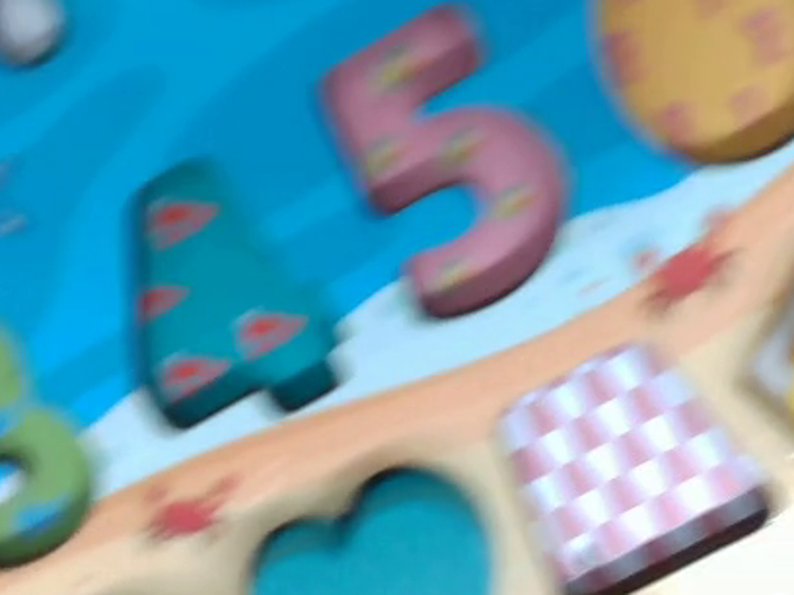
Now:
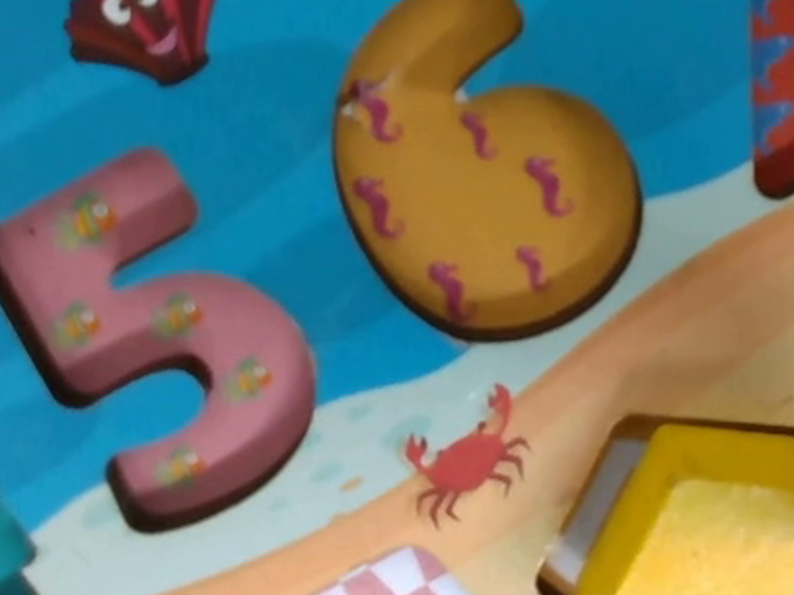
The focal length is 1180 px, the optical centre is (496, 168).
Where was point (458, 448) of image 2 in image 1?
[680, 258]
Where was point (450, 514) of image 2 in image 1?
[670, 316]
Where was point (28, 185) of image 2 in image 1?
[352, 31]
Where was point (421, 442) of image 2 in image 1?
[649, 252]
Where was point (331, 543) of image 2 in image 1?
[579, 336]
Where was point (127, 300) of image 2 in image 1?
[425, 130]
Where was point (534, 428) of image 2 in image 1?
[746, 241]
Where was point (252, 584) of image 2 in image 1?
[514, 369]
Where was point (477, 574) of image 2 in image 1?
[690, 372]
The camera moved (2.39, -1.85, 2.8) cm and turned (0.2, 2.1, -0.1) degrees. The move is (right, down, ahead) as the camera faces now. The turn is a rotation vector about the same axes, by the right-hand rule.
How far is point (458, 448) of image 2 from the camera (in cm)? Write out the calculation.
Same point in image 1: (680, 258)
Lens distortion: small
Corrected for the turn = (680, 258) rotated by (-0.2, -2.1, 0.1) degrees = (636, 262)
Shift in y = 262 − 448 = -186 px
Pixels from centre = 262 − 168 = 94 px
Depth = (focal length × move down − pixels from centre × move ahead) ÷ shift = (1180 × (-1.85) − 94 × 2.8) ÷ (-186) = (-2183 − 263.2) ÷ (-186) = -2446.2 ÷ (-186) = 13.2 cm
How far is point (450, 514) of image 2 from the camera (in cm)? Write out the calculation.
Same point in image 1: (670, 316)
Lens distortion: small
Corrected for the turn = (670, 316) rotated by (-0.2, -2.1, 0.1) degrees = (626, 320)
Shift in y = 320 − 514 = -194 px
Pixels from centre = 320 − 168 = 152 px
Depth = (focal length × move down − pixels from centre × move ahead) ÷ shift = (1180 × (-1.85) − 152 × 2.8) ÷ (-194) = (-2183 − 425.6) ÷ (-194) = -2608.6 ÷ (-194) = 13.4 cm
